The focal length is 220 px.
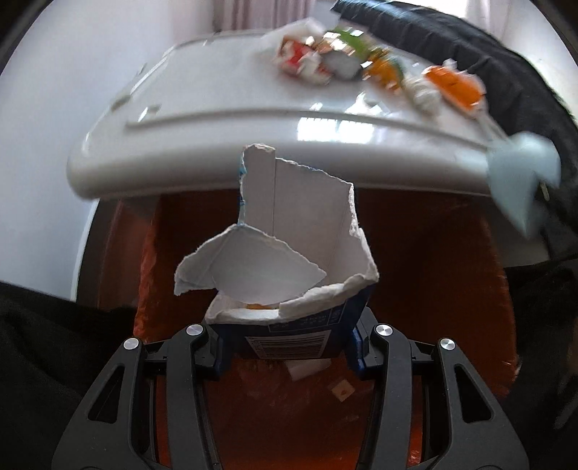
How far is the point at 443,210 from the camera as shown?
21.5 centimetres

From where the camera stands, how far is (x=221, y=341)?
74 millimetres

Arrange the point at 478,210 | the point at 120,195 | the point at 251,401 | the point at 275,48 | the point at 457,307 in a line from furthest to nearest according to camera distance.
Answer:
the point at 251,401, the point at 275,48, the point at 457,307, the point at 478,210, the point at 120,195

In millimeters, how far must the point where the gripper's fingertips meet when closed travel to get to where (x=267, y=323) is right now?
66

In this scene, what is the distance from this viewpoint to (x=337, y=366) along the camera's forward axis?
1.184 feet

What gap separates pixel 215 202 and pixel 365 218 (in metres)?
0.151

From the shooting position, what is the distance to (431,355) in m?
0.063

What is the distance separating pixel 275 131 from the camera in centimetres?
15.1

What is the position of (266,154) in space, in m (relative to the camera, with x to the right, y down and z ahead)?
(-0.009, -0.030, 0.078)

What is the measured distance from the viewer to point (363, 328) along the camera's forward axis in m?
0.081

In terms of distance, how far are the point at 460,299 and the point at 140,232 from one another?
26.97 inches

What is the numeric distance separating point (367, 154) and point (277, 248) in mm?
118

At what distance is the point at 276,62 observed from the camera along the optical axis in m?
0.212

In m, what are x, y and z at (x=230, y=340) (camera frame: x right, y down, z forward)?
(-0.023, 0.040, 0.075)

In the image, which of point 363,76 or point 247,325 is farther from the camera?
point 363,76

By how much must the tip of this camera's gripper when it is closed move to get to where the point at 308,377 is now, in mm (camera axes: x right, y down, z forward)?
(32, 229, 220)

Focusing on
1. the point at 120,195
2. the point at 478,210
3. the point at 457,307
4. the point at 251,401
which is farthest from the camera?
the point at 251,401

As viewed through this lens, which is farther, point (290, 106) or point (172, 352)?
point (290, 106)

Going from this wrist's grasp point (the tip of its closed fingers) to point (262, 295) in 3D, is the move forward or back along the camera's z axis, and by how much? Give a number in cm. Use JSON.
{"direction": "back", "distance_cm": 5.9}

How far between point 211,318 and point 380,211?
19.9 cm

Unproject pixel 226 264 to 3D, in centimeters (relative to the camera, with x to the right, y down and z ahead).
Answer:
(-2.0, 0.9, 6.6)

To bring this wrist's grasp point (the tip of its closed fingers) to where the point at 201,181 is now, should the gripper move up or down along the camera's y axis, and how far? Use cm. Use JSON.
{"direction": "up", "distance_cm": 7.1}

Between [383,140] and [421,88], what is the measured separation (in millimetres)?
127

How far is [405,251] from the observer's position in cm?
30.7

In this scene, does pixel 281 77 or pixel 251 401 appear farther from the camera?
pixel 251 401

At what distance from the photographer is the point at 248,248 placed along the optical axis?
0.214 ft

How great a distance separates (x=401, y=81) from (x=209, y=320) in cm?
31.9
